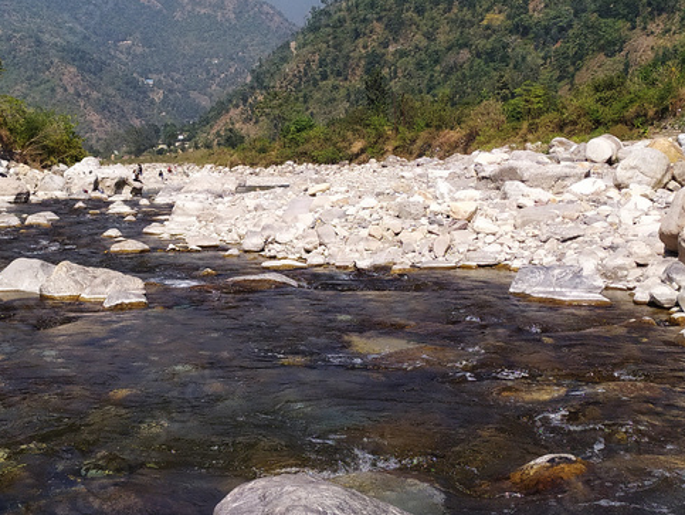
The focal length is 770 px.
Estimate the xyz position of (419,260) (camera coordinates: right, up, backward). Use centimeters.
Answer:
(118, -8, -1295)

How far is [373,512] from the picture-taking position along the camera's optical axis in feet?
9.76

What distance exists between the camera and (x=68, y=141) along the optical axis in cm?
3519

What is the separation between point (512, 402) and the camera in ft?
20.9

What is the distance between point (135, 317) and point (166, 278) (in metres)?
2.51

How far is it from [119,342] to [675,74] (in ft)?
93.9

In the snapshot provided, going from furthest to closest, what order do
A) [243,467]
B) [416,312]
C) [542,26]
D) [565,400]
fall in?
[542,26]
[416,312]
[565,400]
[243,467]

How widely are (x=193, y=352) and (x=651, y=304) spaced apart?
18.6ft

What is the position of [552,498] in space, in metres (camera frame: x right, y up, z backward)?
(1.20, -1.42, -4.65)

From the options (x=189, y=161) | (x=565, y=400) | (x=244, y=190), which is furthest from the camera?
(x=189, y=161)

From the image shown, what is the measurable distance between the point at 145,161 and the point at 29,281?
51.4 metres

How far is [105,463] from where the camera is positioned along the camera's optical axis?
15.6 feet

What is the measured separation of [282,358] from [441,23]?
8057 centimetres

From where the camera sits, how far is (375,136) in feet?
143

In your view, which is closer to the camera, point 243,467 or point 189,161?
point 243,467

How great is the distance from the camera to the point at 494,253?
1288cm

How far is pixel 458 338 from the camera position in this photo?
8.33m

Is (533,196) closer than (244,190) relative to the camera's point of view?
Yes

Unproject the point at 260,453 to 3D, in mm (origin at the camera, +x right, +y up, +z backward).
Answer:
(-561, -1331, -5113)

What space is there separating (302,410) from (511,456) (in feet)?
5.22

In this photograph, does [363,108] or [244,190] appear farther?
[363,108]

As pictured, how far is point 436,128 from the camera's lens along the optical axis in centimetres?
4055

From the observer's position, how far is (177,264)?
1259 cm
